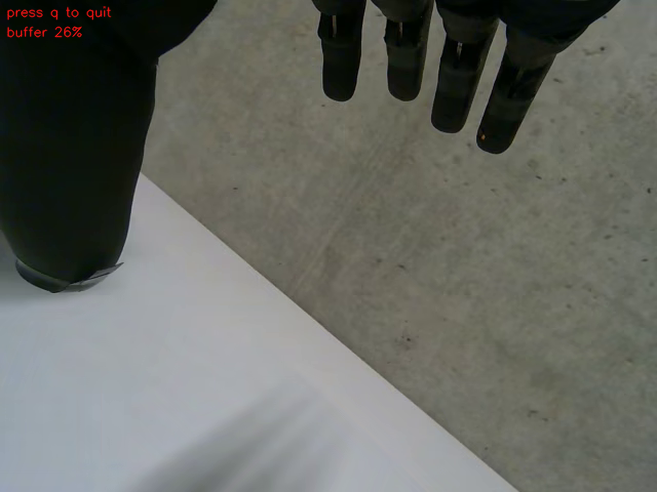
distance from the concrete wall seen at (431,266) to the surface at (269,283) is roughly eleven inches
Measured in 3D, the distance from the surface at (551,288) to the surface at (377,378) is twelve inches.
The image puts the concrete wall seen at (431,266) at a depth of twenty-five inches.
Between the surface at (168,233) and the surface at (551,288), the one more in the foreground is the surface at (551,288).
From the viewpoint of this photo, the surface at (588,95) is twenty-two inches away.
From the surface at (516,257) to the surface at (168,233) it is twenty-two inches.
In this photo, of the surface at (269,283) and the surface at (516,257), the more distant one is the surface at (269,283).
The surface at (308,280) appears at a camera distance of twenty-eight inches.
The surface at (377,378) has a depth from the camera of twenty-six inches.
